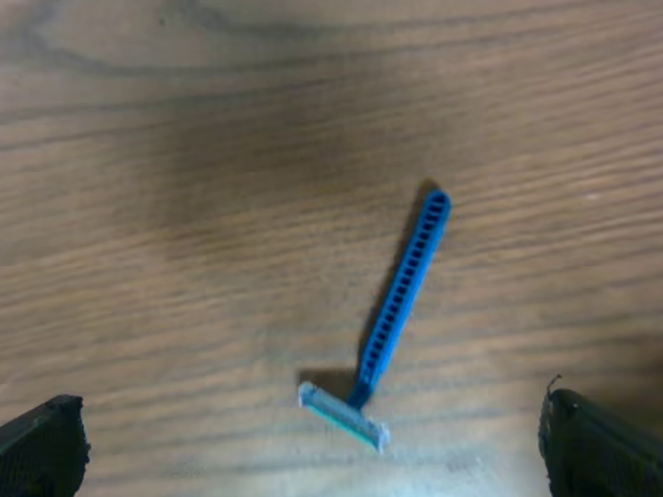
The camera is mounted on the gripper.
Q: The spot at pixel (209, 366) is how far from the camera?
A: About 22.0 cm.
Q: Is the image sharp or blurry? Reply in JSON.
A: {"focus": "blurry"}
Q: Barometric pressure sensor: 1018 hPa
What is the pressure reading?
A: The barometric pressure reading is 1018 hPa.
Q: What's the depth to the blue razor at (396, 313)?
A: About 22.1 cm.
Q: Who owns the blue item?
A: I can't tell who owns it from a photo.
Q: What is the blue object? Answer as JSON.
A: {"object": "disposable razor"}
